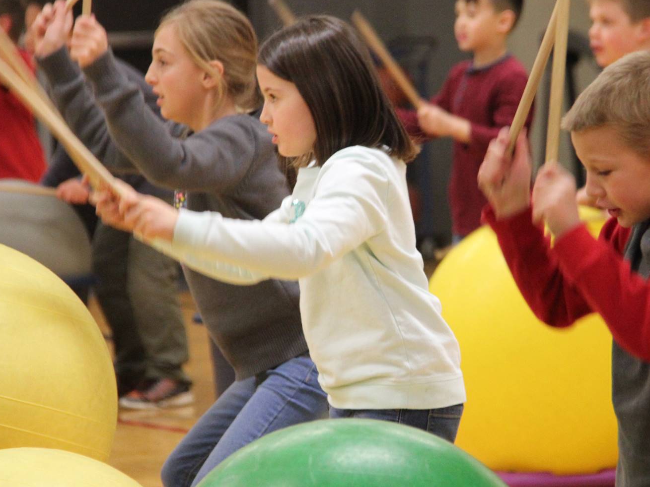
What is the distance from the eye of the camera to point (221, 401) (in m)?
5.68

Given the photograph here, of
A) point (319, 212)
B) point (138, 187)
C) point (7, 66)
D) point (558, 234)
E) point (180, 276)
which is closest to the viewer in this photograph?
point (558, 234)

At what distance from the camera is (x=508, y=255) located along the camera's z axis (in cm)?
393

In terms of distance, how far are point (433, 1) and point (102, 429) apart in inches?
479

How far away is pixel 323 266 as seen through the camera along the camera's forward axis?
13.2ft

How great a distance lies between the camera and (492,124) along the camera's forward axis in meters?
10.7

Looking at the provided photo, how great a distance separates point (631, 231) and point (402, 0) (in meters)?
14.0

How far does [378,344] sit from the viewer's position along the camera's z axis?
4390 mm

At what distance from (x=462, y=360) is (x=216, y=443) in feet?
5.89

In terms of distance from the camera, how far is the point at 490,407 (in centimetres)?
713

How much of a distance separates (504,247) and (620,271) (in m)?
0.51

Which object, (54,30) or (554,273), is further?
(54,30)

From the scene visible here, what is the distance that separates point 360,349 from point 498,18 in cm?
666

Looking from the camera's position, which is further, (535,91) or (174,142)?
(174,142)

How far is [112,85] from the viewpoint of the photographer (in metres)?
5.26

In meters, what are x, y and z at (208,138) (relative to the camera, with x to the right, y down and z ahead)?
(-0.26, -0.24, 5.43)

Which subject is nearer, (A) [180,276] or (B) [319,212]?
(B) [319,212]

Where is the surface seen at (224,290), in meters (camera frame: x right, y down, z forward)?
(-0.23, 0.11, 5.52)

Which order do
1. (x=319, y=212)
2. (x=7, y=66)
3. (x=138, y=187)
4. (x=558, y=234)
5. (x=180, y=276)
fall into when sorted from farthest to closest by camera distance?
(x=180, y=276), (x=138, y=187), (x=7, y=66), (x=319, y=212), (x=558, y=234)

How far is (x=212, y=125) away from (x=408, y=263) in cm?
119

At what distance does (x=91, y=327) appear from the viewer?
6183 millimetres

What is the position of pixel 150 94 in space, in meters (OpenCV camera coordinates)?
(-0.59, -0.51, 8.23)

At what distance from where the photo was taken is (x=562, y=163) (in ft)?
56.8
